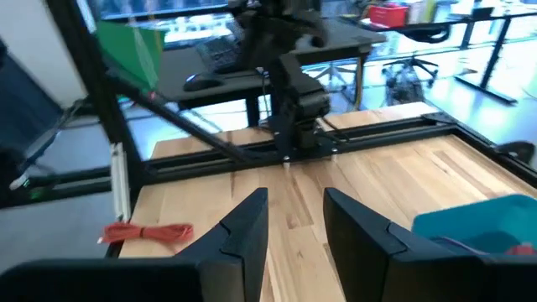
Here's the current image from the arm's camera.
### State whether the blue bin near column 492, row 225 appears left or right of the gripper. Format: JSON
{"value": "right"}

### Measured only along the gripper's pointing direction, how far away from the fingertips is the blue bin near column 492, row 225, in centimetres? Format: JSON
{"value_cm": 23.9}

